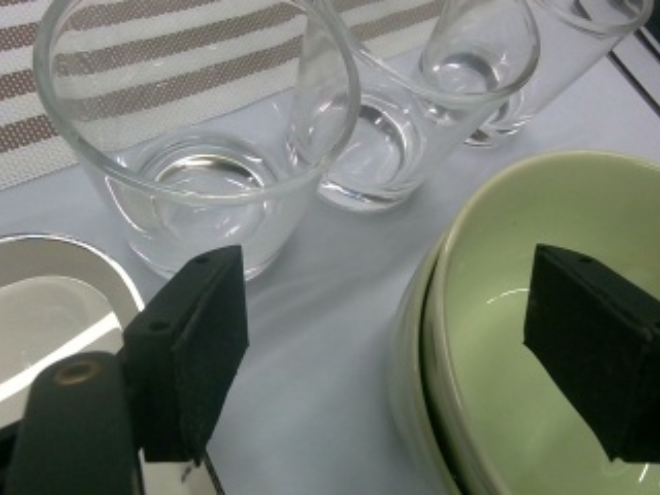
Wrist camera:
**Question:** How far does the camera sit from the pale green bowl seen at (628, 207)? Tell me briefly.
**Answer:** Estimated at 146 mm.

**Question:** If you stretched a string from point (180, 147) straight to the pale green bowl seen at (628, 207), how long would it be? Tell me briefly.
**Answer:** Close to 171 mm.

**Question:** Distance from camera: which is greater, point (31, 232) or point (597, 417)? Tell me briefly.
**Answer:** Probably point (31, 232).

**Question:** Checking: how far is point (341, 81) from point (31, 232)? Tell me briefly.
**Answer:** approx 125 mm

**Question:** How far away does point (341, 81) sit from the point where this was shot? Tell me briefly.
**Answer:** Roughly 124 mm.

